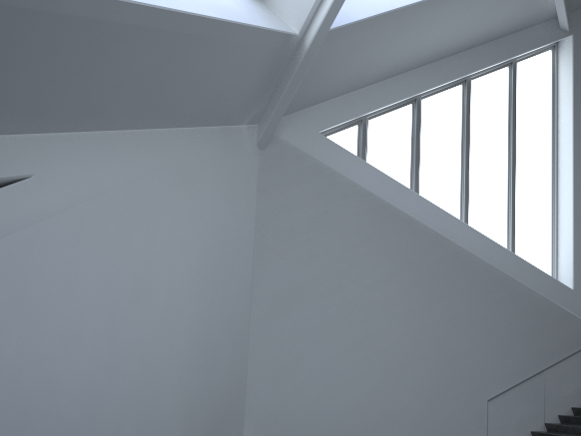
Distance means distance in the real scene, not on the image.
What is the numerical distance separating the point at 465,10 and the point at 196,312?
8.04 metres

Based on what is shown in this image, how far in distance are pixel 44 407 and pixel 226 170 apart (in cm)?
565

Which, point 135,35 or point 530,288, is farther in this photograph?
point 530,288

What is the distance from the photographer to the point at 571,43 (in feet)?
65.5

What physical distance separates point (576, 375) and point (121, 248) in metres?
11.2

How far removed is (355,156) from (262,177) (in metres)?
2.04

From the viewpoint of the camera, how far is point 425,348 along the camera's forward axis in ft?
55.6

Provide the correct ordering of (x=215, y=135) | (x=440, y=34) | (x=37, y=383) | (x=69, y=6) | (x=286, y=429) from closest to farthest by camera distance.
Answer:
(x=69, y=6)
(x=37, y=383)
(x=215, y=135)
(x=286, y=429)
(x=440, y=34)

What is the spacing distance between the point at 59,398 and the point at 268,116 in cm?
678

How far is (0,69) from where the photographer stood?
29.9 ft

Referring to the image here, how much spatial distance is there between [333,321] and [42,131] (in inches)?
286

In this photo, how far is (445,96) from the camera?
18.8 metres

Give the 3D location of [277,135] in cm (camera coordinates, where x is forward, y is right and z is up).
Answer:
(1618, -24, 150)

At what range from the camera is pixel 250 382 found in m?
15.2

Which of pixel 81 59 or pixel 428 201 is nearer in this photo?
pixel 81 59

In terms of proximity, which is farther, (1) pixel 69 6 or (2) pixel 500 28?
(2) pixel 500 28

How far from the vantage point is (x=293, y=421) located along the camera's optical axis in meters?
15.5

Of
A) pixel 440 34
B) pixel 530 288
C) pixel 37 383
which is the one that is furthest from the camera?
pixel 530 288

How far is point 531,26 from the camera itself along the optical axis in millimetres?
19384

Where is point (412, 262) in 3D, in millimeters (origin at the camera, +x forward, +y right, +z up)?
(17094, 2382, -874)

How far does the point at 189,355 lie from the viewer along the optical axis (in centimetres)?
1336

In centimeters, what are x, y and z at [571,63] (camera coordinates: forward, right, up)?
(1987, 640, 353)

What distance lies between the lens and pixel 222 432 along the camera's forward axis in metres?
14.3
